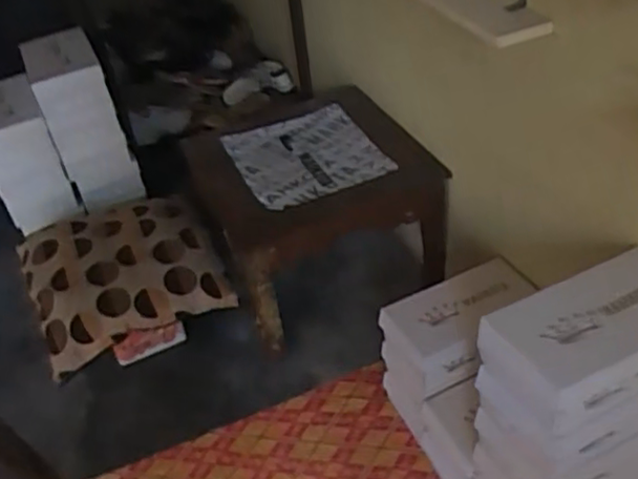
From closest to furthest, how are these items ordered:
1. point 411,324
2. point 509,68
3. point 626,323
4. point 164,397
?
point 626,323 < point 509,68 < point 411,324 < point 164,397

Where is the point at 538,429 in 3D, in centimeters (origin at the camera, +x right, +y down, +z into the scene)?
(29.2, 25.2, 94.4)

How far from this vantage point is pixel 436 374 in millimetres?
1323

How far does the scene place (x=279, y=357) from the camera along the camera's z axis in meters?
1.63

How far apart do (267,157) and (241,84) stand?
2.264 feet

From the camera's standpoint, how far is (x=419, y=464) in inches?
56.47

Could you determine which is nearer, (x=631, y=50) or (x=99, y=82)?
(x=631, y=50)

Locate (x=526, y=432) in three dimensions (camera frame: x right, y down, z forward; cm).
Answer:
(28.2, 26.2, 96.8)

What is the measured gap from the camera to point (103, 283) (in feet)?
5.00

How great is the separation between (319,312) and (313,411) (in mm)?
299

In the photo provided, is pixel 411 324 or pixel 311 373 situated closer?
pixel 411 324

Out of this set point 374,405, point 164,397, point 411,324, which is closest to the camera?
point 411,324

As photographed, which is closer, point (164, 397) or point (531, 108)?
point (531, 108)

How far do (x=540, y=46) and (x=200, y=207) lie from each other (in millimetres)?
838

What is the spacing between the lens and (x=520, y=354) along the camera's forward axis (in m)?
0.95

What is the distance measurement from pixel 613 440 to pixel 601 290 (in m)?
0.22

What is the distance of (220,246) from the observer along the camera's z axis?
160.2 cm

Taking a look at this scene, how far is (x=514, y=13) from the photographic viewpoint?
1127 mm

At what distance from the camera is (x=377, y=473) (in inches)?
56.40

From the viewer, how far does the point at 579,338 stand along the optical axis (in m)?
0.94

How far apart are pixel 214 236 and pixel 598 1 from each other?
37.58 inches

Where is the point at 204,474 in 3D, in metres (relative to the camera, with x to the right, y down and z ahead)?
(-0.233, 0.476, 1.470)

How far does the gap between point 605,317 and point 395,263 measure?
2.519ft
